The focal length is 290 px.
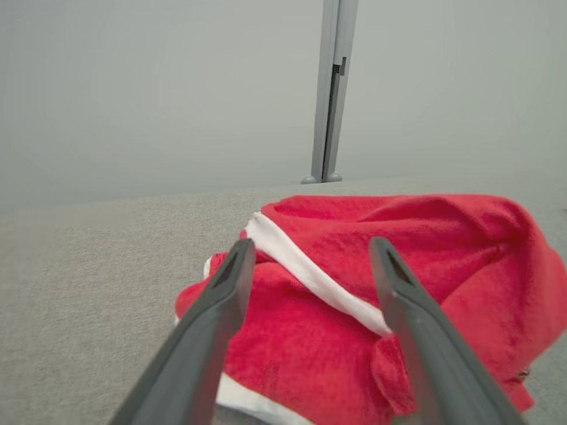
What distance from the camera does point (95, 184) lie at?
609 millimetres

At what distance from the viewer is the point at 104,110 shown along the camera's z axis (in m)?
0.547

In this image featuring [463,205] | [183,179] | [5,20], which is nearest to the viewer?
[463,205]

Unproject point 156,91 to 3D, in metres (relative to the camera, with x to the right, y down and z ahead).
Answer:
(-0.225, -0.214, 0.548)

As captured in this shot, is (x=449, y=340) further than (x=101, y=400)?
No

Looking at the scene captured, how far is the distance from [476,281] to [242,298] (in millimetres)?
118

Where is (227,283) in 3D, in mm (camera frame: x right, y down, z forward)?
(-16, 20, 83)

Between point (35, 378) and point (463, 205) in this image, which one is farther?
point (35, 378)

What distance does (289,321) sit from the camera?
0.166m

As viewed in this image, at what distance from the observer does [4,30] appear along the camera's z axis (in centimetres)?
46.1

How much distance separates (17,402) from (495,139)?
99.3 centimetres

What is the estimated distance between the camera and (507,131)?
29.08 inches

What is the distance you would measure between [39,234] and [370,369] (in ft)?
1.083

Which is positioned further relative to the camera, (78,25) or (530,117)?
(530,117)

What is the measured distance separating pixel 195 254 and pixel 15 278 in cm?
14.0

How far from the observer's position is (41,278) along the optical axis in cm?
24.7

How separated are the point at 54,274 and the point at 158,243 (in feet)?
0.267

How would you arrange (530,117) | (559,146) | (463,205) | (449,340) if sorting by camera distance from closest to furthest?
1. (449,340)
2. (463,205)
3. (530,117)
4. (559,146)

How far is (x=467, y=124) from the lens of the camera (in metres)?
0.713

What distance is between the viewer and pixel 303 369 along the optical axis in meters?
0.147

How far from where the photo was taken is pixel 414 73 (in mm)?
626

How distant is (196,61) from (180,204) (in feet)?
1.039

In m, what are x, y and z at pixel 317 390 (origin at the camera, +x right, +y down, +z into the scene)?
(0.017, 0.089, 0.138)
